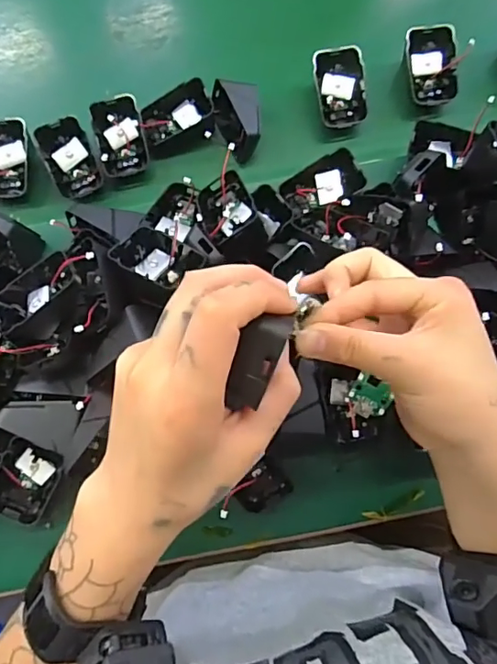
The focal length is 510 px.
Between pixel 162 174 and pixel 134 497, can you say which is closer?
pixel 134 497

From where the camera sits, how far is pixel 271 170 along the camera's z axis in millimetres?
470

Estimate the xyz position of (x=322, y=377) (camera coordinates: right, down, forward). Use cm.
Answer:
(5.6, 3.4, 39.5)

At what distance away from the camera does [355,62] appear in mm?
454

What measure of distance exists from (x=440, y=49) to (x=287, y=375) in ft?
1.301

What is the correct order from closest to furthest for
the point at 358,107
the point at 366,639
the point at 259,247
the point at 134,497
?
the point at 134,497 < the point at 366,639 < the point at 259,247 < the point at 358,107

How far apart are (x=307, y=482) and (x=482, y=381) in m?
0.190

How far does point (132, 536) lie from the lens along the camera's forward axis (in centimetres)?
24.0

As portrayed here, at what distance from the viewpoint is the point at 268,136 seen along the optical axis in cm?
49.5

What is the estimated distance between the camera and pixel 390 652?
0.805 feet

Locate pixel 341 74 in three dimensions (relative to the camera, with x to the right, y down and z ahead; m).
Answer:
(0.087, -0.240, 0.462)

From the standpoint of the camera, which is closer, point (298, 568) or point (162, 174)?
point (298, 568)

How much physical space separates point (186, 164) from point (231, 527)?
0.318 meters

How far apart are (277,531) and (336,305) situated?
0.220m

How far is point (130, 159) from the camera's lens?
1.503ft

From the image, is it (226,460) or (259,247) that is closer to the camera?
(226,460)

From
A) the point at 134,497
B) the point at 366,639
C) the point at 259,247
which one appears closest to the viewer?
the point at 134,497

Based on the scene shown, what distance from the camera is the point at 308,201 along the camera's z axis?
1.456ft

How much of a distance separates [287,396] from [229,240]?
176 millimetres

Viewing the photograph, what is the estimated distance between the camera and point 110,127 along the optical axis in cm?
45.4

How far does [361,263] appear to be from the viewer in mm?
292

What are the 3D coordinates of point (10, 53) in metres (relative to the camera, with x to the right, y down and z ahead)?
(-0.245, -0.287, 0.494)

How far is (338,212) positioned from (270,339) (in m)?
0.230
